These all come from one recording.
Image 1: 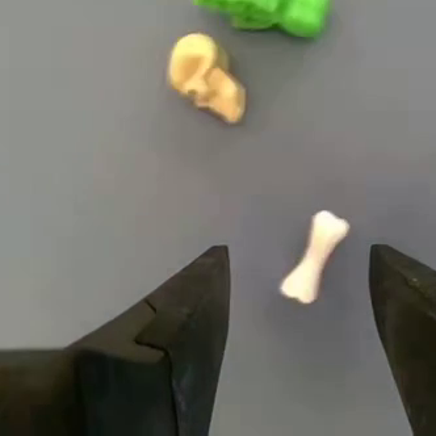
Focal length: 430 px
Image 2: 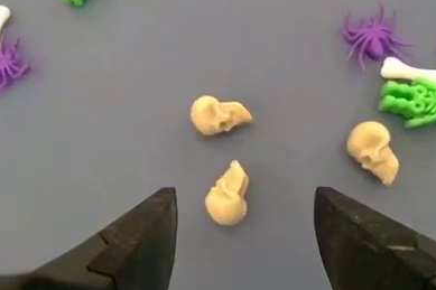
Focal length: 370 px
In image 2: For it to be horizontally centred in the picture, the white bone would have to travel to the left.
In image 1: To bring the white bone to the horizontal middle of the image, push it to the left.
